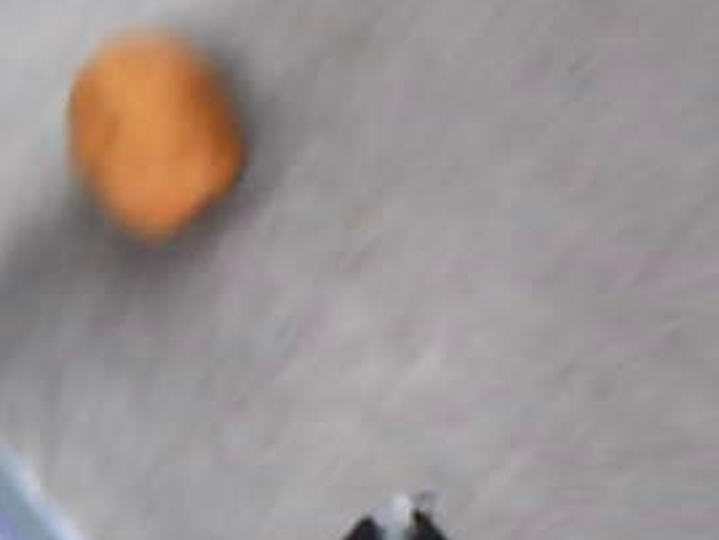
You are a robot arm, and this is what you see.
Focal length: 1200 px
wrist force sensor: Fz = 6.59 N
Point 530,431 and point 148,303: which is further from the camera?
point 148,303
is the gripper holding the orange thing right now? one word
No
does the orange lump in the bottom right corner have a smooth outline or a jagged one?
The orange lump is in the upper left, not the bottom right, and its outline looks mostly smooth and rounded.
i need the depth for the potato at 156,135
roughly 0.463 m
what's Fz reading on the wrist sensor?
Fz is reading 6.59 N.
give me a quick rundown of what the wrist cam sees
A blurry, rounded orange object sits on a grey surface in the upper left, with a soft shadow around it. Dark tips, probably the gripper's, poke in at the bottom edge, and a bit of something bluish shows in the lower left corner. The rest of the surface is empty.
